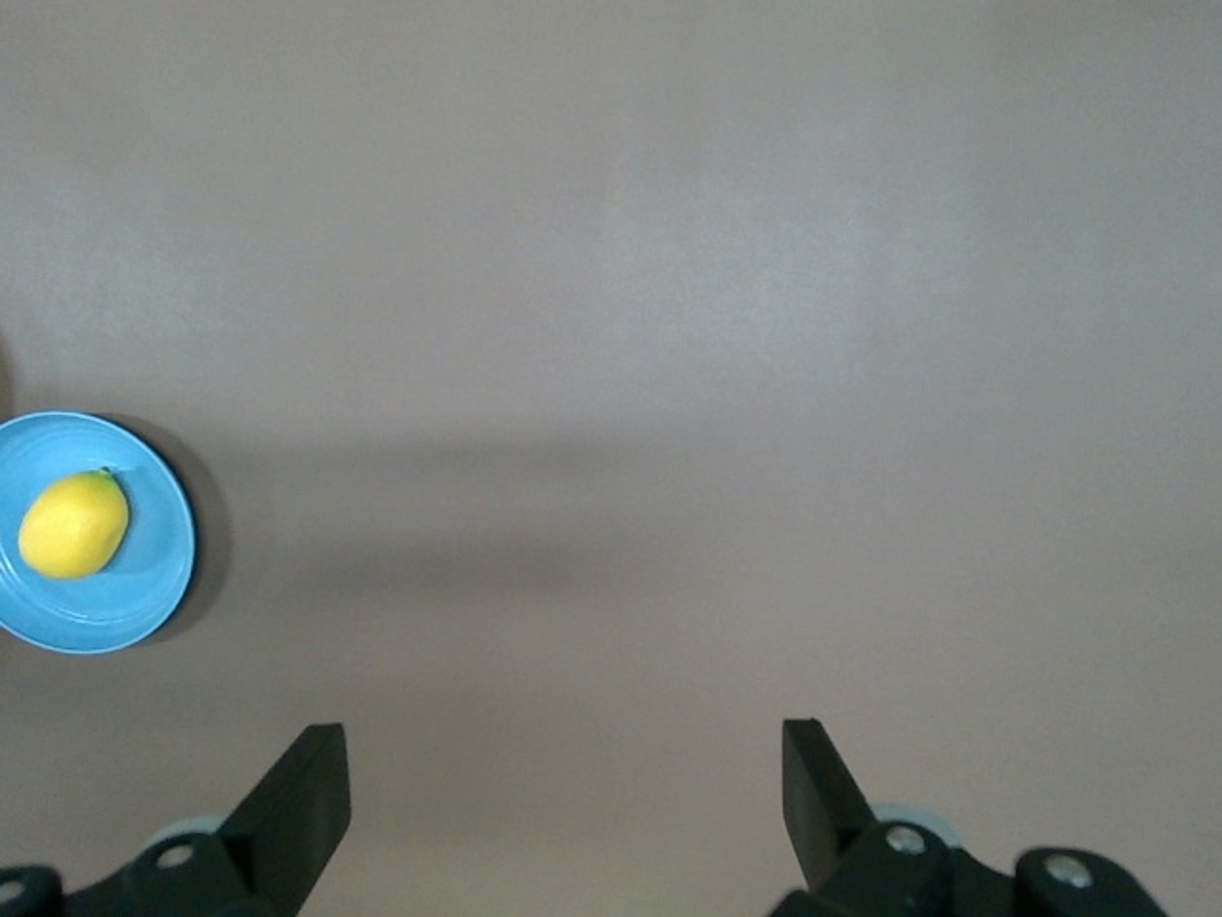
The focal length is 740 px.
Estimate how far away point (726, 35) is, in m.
0.540
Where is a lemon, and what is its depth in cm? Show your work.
Pixel: (73, 526)
Opposite edges: (43, 493), (109, 559)
Apparent span = sqrt((109 - 43)^2 + (559 - 493)^2) = 93 px
Physical span ≈ 6.7 cm
Distance = focal length * physical span / apparent span = 740 * 6.7 / 93 = 53.3 cm
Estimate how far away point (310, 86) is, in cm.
55.4
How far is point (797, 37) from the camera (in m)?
0.539
